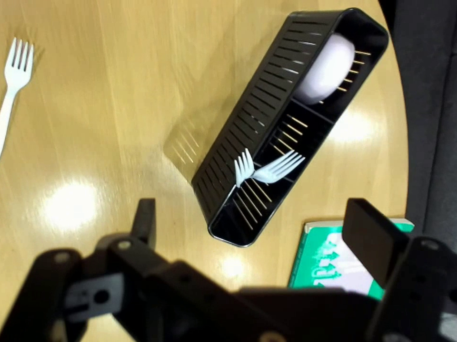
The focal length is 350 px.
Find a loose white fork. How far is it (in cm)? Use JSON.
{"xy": [10, 90], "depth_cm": 37.2}
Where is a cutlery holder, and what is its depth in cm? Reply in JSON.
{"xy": [263, 102], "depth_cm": 37.8}
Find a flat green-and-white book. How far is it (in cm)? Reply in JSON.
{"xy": [318, 261], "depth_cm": 58.6}
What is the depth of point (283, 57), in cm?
38.4
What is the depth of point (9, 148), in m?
0.402
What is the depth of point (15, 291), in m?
0.479
